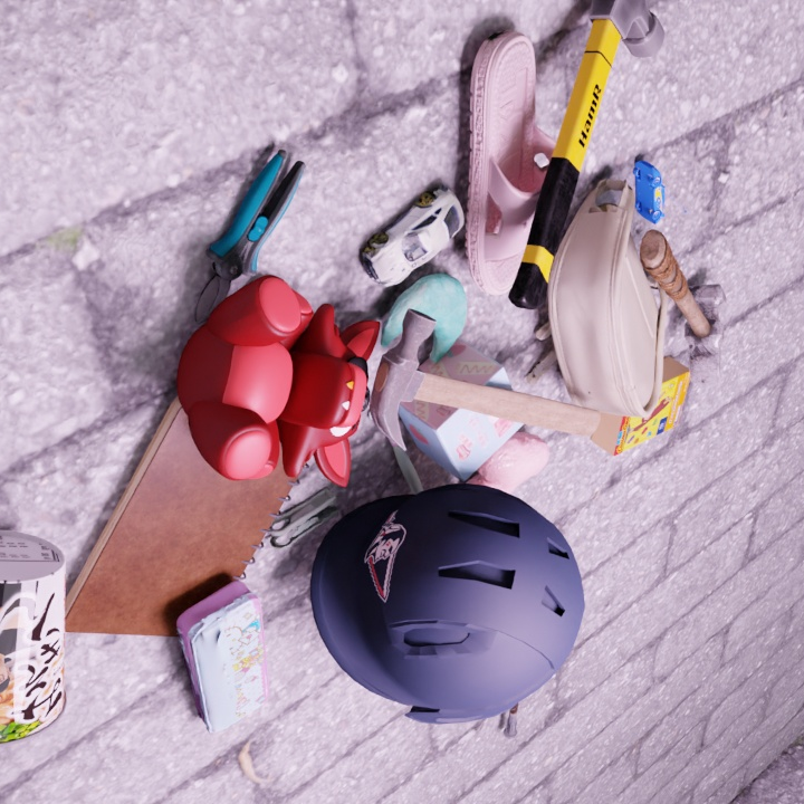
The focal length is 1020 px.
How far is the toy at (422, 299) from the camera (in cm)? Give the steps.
Edges: (432, 273), (432, 362)
Actual size parallel to the image plane ≈ 8.3 cm
Size in the image = 362 - 273 = 89 px
Depth = focal length · actual size / size in the image = 1020 · 8.3 / 89 = 95.1 cm
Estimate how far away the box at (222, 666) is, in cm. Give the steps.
Edges: (212, 593), (246, 717)
Actual size parallel to the image plane ≈ 12.4 cm
Size in the image = √((246 - 212)² + (717 - 593)²) = 129 px
Depth = focal length · actual size / size in the image = 1020 · 12.4 / 129 = 98.0 cm
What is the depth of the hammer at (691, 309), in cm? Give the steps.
Edges: (649, 229), (715, 372)
Actual size parallel to the image plane ≈ 17.6 cm
Size in the image = √((715 - 649)² + (372 - 229)²) = 157 px
Depth = focal length · actual size / size in the image = 1020 · 17.6 / 157 = 114.3 cm
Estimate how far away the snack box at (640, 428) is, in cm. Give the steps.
Edges: (604, 450), (690, 372)
Actual size parallel to the image plane ≈ 14.9 cm
Size in the image = √((690 - 604)² + (450 - 372)²) = 116 px
Depth = focal length · actual size / size in the image = 1020 · 14.9 / 116 = 131.0 cm
